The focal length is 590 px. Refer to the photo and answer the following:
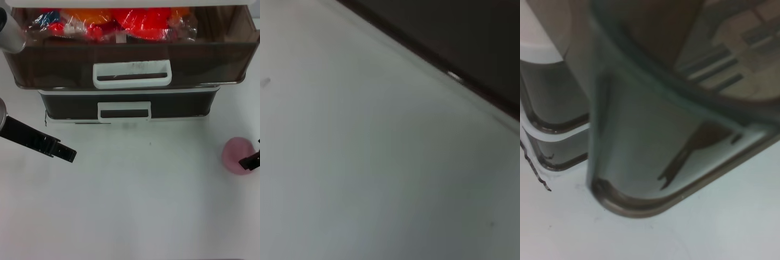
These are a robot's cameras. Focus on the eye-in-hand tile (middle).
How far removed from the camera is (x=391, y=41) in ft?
0.85

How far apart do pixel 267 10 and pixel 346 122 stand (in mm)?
73

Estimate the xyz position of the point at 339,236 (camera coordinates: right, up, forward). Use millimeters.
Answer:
(-20, -43, 237)

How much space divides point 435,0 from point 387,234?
92 mm

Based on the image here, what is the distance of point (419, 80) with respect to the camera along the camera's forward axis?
0.26 meters

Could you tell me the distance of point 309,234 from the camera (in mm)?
238

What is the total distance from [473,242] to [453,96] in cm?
6.3

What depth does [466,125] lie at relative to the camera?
0.25 m

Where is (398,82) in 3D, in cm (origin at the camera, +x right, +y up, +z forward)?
(0.4, 2.1, 26.2)

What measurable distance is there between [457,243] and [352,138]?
2.46 inches

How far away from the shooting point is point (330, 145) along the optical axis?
253mm

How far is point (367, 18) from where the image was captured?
0.25 metres

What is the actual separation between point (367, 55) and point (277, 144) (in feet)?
0.19

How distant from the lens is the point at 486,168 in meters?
0.24

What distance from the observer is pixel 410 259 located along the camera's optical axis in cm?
23.0

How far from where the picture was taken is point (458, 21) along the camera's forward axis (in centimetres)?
20.6

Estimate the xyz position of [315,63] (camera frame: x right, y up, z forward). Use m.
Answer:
(-0.034, 0.030, 0.270)

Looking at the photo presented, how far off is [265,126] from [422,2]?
93 millimetres
